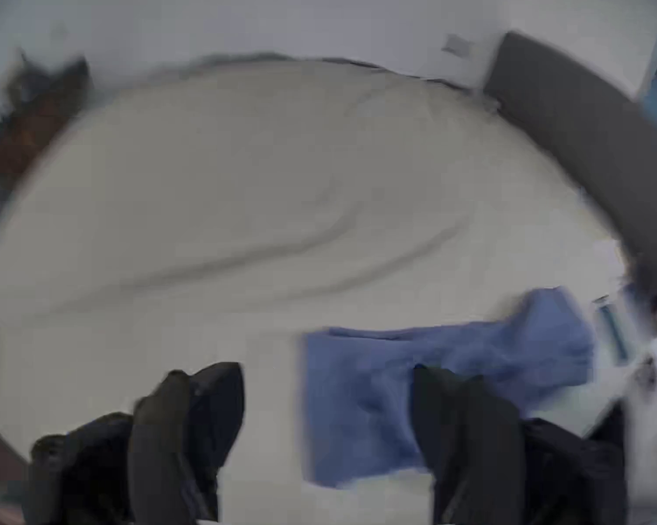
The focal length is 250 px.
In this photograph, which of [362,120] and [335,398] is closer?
[335,398]

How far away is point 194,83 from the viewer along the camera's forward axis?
0.757 metres

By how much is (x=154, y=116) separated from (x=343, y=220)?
0.742 metres

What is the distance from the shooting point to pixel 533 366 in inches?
9.49

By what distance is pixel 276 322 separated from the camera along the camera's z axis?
0.274 m

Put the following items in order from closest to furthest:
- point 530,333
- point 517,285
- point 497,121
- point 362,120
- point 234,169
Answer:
point 530,333 < point 517,285 < point 234,169 < point 362,120 < point 497,121

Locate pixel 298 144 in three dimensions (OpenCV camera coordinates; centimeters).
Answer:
(-6.4, -25.0, 48.7)

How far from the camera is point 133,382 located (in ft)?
0.702

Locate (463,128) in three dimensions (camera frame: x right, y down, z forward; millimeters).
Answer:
(441, -437, 660)

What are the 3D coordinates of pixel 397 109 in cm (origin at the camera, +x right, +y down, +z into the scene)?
(21.6, -48.1, 66.9)

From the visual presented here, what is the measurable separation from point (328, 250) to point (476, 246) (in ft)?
0.798

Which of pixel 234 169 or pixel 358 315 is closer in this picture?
pixel 358 315

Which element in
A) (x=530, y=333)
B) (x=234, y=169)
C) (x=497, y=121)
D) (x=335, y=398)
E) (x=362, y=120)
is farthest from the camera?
(x=497, y=121)

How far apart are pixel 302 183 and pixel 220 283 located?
222 millimetres

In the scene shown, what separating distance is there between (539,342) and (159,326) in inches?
20.25

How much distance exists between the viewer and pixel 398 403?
22.6cm

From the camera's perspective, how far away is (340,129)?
54.1 centimetres

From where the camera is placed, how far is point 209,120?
545 millimetres

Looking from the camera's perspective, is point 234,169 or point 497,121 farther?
point 497,121

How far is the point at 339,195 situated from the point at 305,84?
633 millimetres

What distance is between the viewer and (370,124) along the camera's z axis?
57.3 cm

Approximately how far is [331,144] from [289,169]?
0.426ft

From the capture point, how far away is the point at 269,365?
9.68 inches
